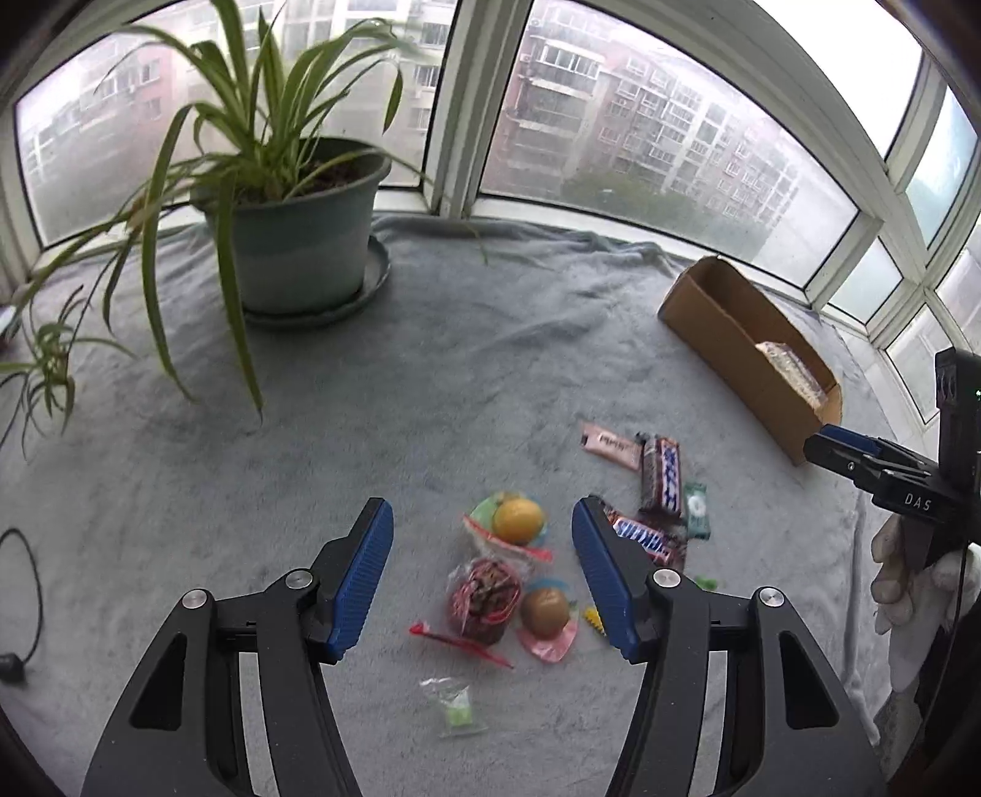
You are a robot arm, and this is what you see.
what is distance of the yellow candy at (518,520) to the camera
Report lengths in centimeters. 20.2 centimeters
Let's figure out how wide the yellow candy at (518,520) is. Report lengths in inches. 1.1 inches
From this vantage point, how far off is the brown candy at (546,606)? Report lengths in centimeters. 17.6 centimeters
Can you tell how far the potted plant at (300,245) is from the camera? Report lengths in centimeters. 20.3 centimeters
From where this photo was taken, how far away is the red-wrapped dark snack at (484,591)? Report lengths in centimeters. 16.2 centimeters
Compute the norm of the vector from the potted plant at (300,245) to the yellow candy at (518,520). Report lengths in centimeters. 21.4 centimeters
